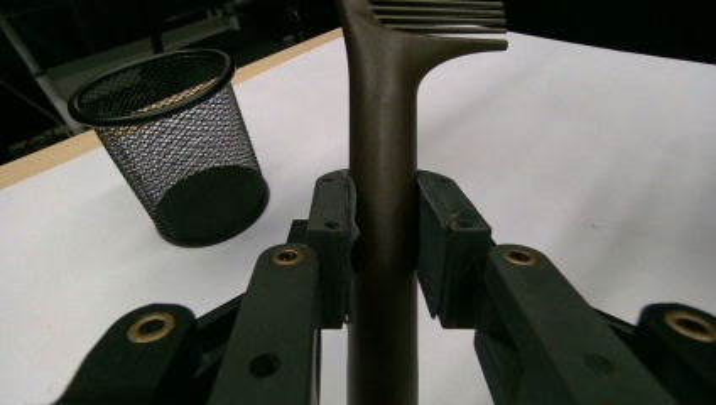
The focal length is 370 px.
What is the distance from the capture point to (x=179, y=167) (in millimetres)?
202

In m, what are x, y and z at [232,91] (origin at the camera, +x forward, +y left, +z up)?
(0.213, 0.074, 0.065)

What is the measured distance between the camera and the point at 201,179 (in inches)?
8.37

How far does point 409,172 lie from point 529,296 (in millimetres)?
42

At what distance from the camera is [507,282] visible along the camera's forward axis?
6.1 cm

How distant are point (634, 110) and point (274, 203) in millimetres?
314

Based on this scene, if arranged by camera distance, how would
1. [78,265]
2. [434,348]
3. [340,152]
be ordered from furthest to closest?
[340,152]
[78,265]
[434,348]

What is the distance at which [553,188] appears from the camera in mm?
254

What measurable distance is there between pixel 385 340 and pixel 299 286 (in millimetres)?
37

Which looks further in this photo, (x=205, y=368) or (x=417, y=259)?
(x=417, y=259)

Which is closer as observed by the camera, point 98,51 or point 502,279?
point 502,279

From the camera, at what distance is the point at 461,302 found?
7.5 centimetres

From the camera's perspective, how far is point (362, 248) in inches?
3.61

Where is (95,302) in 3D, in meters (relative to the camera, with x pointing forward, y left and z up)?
(0.217, 0.157, -0.060)

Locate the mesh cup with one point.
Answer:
[169,144]

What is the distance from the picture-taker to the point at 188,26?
1.434 metres

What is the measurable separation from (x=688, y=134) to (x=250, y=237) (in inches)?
13.46

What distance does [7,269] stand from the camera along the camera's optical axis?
0.244m
